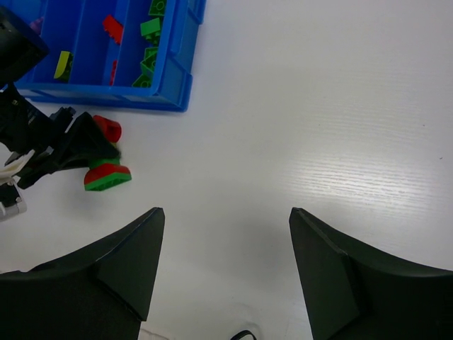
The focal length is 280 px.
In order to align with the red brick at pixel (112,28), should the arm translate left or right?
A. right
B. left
B
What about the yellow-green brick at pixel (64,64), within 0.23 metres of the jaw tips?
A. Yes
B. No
B
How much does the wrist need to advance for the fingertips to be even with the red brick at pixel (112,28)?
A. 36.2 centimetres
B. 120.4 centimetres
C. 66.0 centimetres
A
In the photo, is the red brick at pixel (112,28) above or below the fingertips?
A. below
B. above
B
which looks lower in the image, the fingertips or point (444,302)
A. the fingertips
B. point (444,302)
B
